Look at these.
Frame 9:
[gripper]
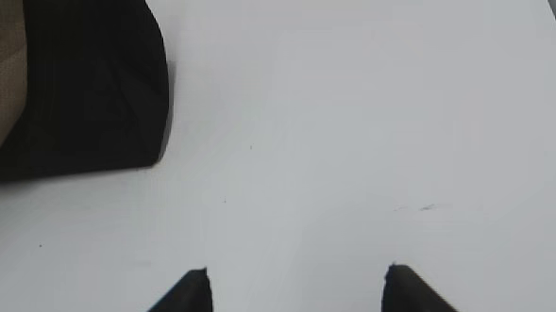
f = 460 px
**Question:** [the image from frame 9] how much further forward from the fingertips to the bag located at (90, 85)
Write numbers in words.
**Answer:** Twenty-seven centimetres

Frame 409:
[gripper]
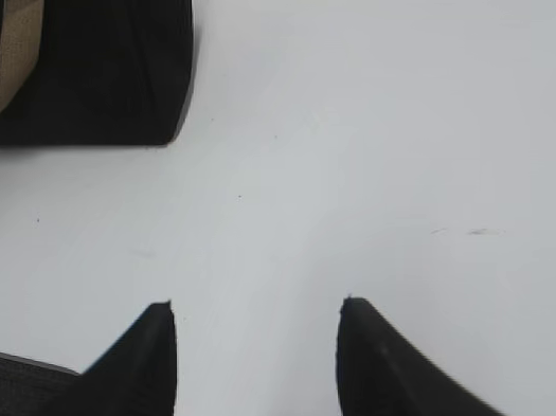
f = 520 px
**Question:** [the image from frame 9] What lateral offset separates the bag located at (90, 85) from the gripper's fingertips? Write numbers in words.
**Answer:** Sixteen centimetres left

